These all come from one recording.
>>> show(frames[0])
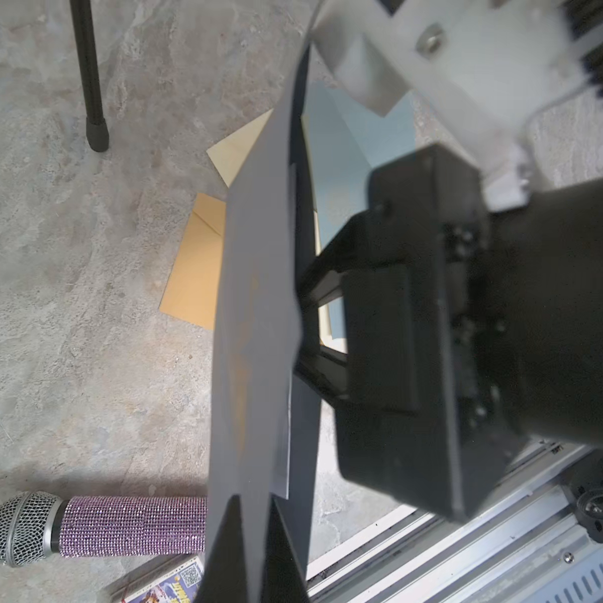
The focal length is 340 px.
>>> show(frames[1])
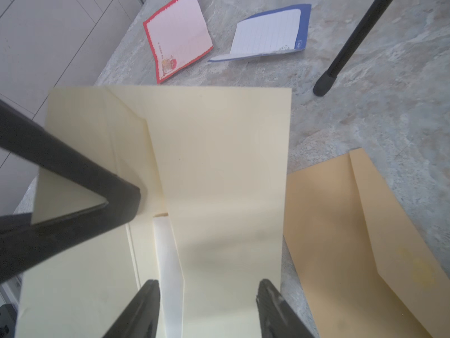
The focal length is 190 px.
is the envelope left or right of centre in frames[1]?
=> Right
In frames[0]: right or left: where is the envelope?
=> Left
